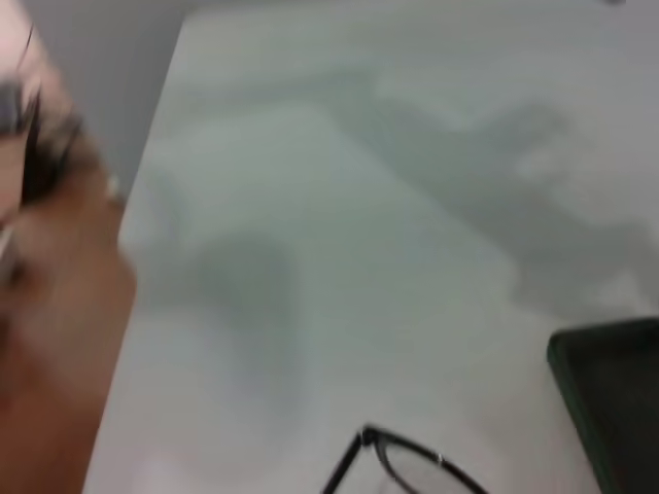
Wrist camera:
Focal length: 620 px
Question: Which one is closer to the lens, the case seen at (613,402) or the spot at pixel (480,272), in this image? Use a full sentence.
Answer: The nearer to the camera, of the case seen at (613,402) and the spot at pixel (480,272), is the case seen at (613,402).

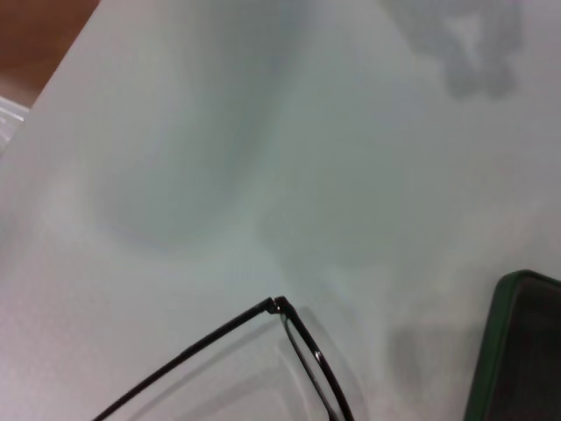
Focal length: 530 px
Question: Which one is closer to the lens, the spot at pixel (476,186) or the spot at pixel (74,382), in this image? Use a full sentence.
Answer: The nearer to the camera, of the spot at pixel (476,186) and the spot at pixel (74,382), is the spot at pixel (74,382).

